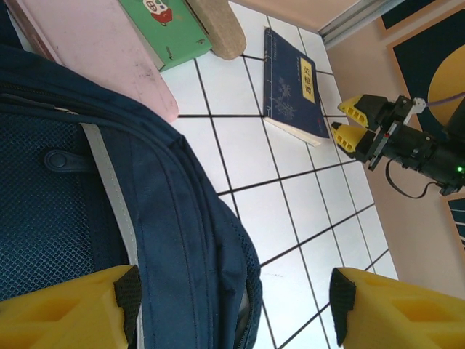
Would the jaws have to travel up or down in the wrist-cam image to be aimed directly at the pink pouch at [89, 36]?

Up

From the wrist camera view, is the pink pouch at [89, 36] on the gripper's left side? Answer yes or no.

Yes

Is the dark blue book at [293, 109] positioned to the left or right of the gripper in this frame?

Right

